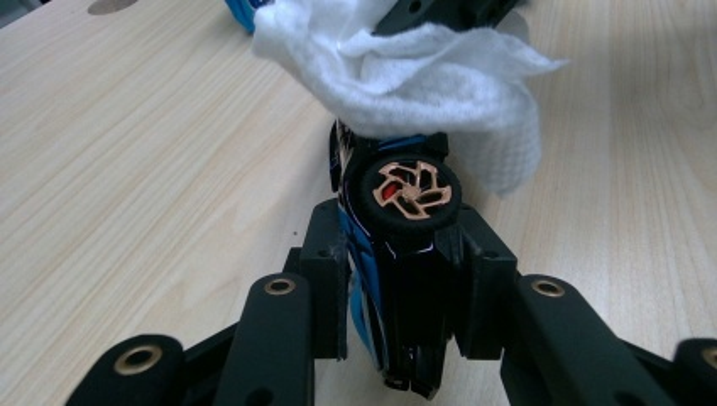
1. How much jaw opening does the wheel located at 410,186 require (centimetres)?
The wheel located at 410,186: about 2.0 centimetres.
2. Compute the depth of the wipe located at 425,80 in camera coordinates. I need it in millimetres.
78 millimetres from the camera.
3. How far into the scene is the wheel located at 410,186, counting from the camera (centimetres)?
Around 7.0 centimetres.
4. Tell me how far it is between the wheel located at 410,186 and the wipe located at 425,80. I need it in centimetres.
Around 2.5 centimetres.
